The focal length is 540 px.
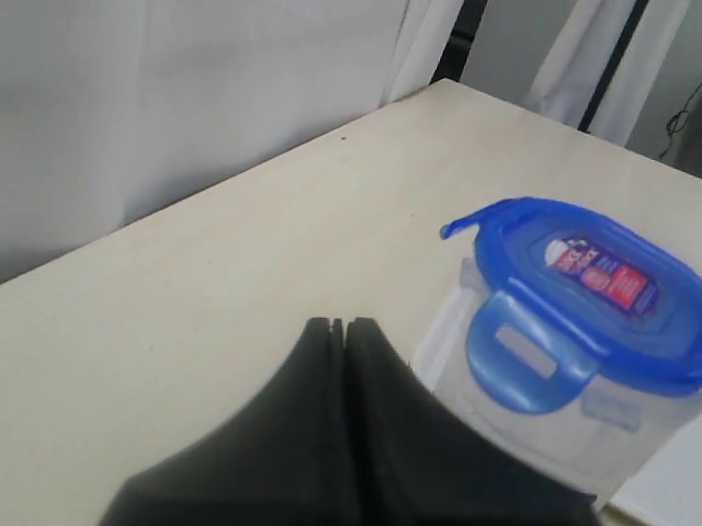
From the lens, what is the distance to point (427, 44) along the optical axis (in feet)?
2.603

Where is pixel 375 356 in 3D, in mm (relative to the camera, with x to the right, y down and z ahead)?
(5, 22, 98)

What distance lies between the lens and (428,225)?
1.758ft

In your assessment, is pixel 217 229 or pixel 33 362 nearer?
pixel 33 362

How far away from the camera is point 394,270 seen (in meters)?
0.461

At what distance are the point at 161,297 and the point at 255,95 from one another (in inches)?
8.99

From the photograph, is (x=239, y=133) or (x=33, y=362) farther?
(x=239, y=133)

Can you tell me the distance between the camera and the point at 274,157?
0.604 m

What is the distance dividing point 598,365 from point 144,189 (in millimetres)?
387

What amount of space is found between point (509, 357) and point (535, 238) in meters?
0.049

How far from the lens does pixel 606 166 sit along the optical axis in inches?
30.69

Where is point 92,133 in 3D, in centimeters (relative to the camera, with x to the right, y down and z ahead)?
(-17.4, -7.2, 37.0)

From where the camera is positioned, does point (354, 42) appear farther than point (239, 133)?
Yes

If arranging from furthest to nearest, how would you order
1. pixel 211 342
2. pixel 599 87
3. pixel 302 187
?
1. pixel 599 87
2. pixel 302 187
3. pixel 211 342

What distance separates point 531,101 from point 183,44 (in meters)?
0.759

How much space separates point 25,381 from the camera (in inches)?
11.95

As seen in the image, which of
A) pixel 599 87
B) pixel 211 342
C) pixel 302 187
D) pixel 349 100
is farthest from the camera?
pixel 599 87

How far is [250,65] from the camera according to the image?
489mm

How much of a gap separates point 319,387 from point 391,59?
695 millimetres

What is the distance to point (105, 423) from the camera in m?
0.292

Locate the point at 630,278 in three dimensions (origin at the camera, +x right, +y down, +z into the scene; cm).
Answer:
(9.2, 1.3, 17.7)

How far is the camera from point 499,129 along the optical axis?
0.821 meters

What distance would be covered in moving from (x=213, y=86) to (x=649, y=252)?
1.211 feet
